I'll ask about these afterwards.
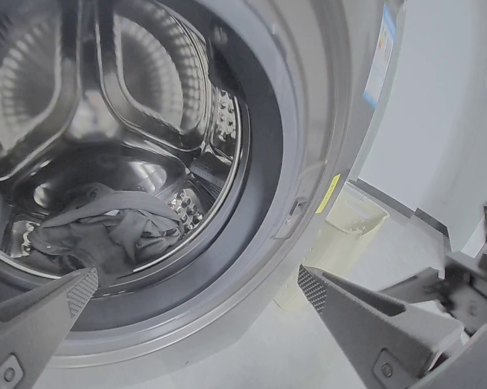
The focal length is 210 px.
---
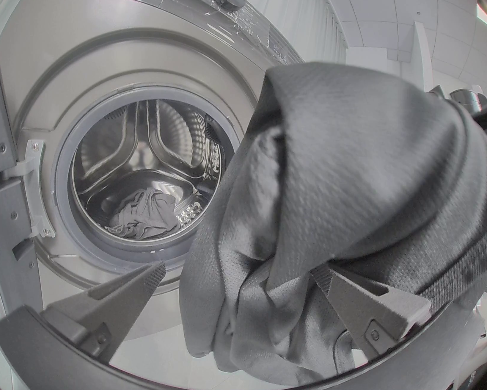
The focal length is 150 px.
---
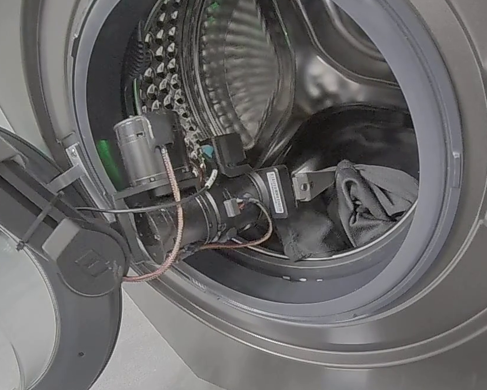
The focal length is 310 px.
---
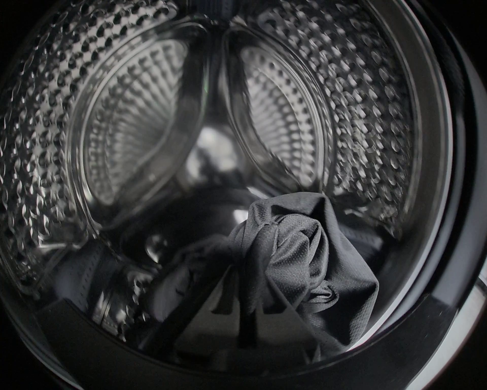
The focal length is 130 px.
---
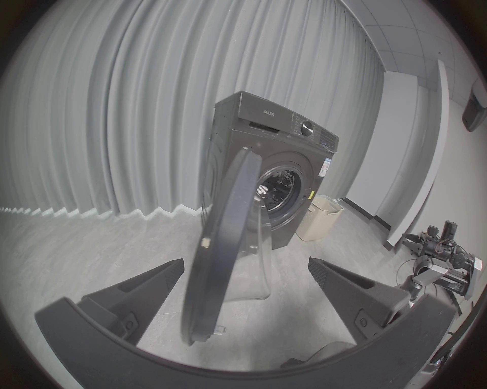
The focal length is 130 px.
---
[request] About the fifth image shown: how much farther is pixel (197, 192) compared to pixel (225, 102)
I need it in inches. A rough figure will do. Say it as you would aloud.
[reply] Twenty-one inches.
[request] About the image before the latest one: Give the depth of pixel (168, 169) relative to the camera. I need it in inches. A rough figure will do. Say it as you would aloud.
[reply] Six inches.
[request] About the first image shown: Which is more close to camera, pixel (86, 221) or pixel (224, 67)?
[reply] Pixel (224, 67).
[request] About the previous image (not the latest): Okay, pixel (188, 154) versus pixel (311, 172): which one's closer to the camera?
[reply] Pixel (188, 154).
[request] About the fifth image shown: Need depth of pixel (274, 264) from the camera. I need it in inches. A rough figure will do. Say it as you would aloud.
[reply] Thirty-one inches.
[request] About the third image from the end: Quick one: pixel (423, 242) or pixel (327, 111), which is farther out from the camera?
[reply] Pixel (327, 111).
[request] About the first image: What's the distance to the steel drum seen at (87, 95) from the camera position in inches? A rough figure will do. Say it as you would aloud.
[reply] Ten inches.
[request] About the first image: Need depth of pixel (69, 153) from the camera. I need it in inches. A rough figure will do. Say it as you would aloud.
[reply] Eleven inches.
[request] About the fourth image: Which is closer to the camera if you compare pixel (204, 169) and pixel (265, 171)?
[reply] Pixel (204, 169).
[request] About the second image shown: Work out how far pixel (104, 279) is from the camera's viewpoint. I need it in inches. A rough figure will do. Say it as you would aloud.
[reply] Seven inches.
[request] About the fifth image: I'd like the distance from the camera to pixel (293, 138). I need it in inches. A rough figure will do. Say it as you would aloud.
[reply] Eighteen inches.
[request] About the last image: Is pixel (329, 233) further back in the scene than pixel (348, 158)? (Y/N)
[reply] N.
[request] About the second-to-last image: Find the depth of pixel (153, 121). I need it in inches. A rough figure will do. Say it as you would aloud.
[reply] Five inches.
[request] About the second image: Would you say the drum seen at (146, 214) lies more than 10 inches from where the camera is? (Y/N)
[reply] Y.
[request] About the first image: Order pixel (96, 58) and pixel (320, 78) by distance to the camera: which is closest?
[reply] Pixel (320, 78).
